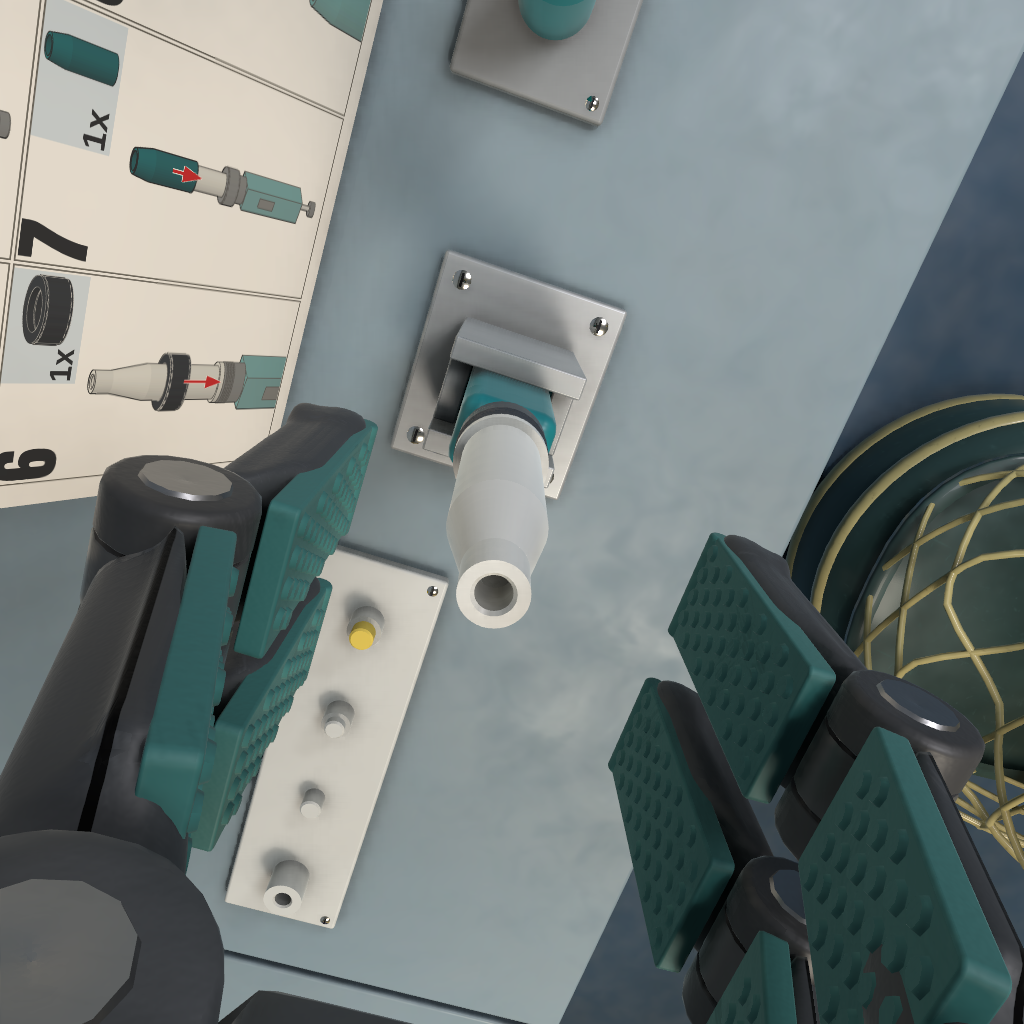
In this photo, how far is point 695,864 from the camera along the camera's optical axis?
0.11 meters

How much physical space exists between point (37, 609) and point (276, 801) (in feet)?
0.56

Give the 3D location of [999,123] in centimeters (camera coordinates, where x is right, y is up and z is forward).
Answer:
(65.8, 52.5, 108.0)

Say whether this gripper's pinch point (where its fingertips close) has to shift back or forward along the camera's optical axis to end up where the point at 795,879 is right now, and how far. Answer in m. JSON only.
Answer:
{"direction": "back", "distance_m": 0.024}

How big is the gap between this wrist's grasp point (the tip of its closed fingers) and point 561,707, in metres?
0.34

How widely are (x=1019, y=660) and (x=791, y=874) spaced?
120.7cm

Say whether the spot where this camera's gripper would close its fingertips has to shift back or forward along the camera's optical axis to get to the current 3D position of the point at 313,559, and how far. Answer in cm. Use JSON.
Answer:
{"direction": "back", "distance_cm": 2.1}

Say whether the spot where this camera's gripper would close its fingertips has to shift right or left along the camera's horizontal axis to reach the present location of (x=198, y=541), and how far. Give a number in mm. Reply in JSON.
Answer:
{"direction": "left", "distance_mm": 27}

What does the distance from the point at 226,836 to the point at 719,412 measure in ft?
1.25

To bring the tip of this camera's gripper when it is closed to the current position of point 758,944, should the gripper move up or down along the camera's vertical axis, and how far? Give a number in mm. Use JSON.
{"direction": "down", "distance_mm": 29}

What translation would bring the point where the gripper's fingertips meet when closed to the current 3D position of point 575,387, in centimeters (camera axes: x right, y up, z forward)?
(2.7, 7.1, 18.8)

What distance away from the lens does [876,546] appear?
107.3cm

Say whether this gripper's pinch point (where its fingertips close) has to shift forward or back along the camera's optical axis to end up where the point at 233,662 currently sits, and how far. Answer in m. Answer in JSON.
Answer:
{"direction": "back", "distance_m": 0.019}

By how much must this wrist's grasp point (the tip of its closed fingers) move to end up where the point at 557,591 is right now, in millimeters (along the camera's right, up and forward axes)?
(26, -21, 304)

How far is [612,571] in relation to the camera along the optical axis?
1.404 feet

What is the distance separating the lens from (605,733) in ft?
1.51

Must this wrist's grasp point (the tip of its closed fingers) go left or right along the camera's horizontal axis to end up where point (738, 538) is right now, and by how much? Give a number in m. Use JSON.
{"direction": "right", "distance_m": 0.040}

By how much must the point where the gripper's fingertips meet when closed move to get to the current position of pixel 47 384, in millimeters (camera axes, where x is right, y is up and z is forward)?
(-163, 67, 157)

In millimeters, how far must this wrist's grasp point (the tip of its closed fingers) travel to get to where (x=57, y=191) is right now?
233

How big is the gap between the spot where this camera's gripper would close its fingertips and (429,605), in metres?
0.30
